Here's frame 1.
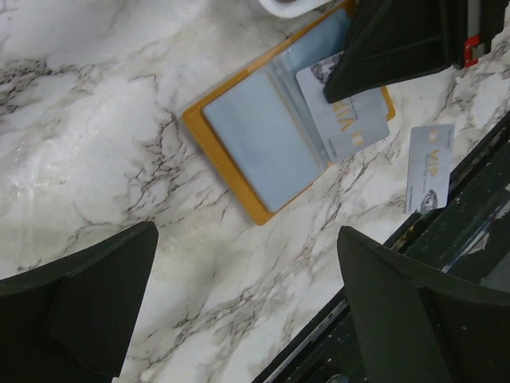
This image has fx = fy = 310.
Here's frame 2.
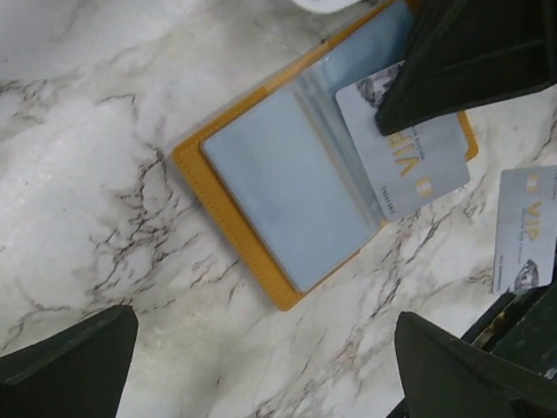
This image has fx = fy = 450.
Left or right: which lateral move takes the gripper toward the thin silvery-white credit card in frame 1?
right
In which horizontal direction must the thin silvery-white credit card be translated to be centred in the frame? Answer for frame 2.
left
